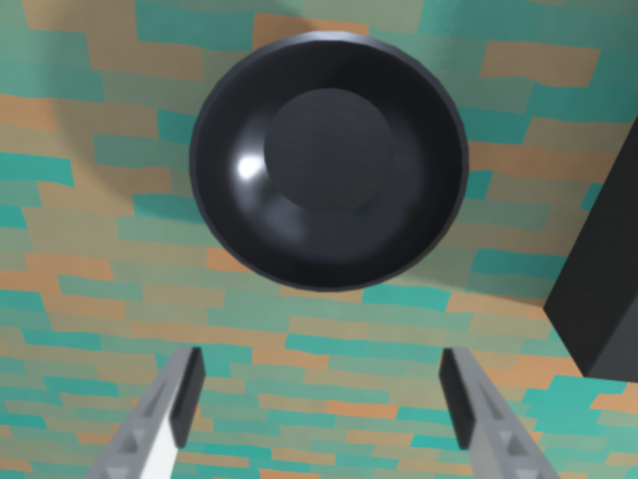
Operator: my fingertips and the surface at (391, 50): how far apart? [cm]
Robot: Approximately 12.0 cm
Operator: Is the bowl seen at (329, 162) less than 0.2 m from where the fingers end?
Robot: Yes
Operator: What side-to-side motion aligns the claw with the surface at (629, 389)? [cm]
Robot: 21.9 cm to the right
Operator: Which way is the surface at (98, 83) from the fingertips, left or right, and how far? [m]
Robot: 0.110 m to the left
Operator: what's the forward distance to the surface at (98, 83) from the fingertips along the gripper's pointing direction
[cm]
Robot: Approximately 13.7 cm
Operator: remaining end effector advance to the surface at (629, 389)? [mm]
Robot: Approximately 133 mm
